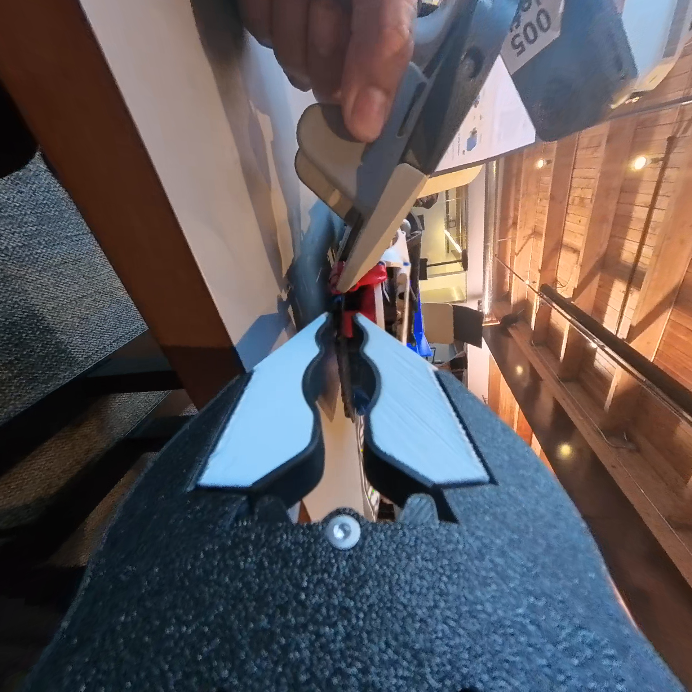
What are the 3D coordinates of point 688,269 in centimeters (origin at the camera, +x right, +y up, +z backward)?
(337.4, 75.8, -285.9)

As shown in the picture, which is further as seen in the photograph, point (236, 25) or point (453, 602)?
point (236, 25)

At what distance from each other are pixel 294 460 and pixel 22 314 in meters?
0.821

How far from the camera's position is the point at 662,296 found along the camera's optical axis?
9.967 feet

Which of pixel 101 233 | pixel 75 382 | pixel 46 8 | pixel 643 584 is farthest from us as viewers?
pixel 643 584

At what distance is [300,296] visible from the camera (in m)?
0.183

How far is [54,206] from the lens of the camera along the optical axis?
0.652 meters

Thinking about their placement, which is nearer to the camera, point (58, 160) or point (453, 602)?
point (453, 602)

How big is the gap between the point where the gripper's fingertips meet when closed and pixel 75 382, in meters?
0.794

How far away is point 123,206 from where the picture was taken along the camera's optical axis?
3.43 inches

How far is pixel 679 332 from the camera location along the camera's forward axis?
3047mm

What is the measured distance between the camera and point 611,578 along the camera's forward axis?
2789mm

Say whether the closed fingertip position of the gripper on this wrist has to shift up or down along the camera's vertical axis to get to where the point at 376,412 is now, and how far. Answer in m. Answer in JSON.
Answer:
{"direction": "down", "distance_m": 0.033}

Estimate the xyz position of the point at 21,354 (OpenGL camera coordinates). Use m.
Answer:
(-0.642, -0.016, -0.575)

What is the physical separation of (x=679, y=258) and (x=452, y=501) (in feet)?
14.325

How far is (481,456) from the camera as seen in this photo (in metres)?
0.070

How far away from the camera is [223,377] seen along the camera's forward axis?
11.7 cm

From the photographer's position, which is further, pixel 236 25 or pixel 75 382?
pixel 75 382

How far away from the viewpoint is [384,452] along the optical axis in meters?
0.071

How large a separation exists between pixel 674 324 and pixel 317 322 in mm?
4601

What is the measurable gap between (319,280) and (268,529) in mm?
190

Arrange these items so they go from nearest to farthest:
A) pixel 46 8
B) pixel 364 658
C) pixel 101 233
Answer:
pixel 364 658 → pixel 46 8 → pixel 101 233

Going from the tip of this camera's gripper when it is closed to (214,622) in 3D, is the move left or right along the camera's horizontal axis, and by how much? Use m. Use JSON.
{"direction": "left", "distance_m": 0.018}

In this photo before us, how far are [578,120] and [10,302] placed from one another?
0.879 m

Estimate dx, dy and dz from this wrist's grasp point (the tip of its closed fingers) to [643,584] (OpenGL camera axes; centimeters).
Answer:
(281.9, -227.0, -259.4)

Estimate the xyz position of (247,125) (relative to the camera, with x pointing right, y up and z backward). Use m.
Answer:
(-0.046, 0.104, -0.137)

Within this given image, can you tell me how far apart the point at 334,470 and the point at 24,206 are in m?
0.850
